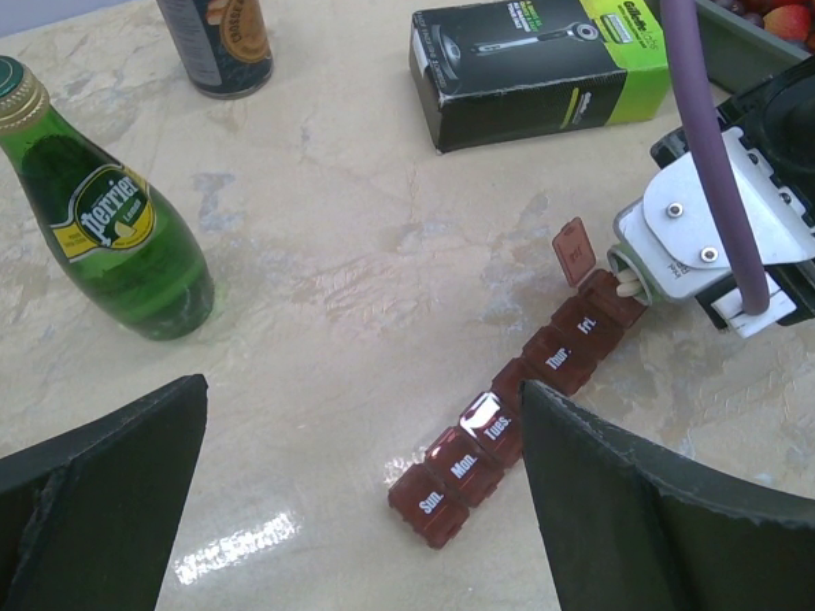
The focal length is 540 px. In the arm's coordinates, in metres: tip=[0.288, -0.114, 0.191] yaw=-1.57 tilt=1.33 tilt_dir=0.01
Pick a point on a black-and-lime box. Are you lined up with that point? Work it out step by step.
Black-and-lime box: pixel (570, 60)
Where the gripper would land if it went straight down: (386, 491)
Gap right in the image ≈ 0.135 m
Gap up in the image ≈ 0.286 m
Image right, in the arm's axes = (cos(yaw), sin(yaw)) = (cos(-1.57), sin(-1.57)) = (0.001, -1.000)
Image up, in the arm's axes = (-sin(yaw), cos(yaw)) = (1.000, 0.001)
Move = gap right × image right + gap up × image up = 0.135 × (0.001, -1.000) + 0.286 × (1.000, 0.001) = (0.286, -0.135) m
Goal = tip + move = (0.288, -0.114) + (0.286, -0.135) = (0.574, -0.249) m
Length of the move = √(0.286² + (-0.135)²) = 0.316 m
Lined up (within 0.02 m)? 0.316 ≥ 0.02, so no
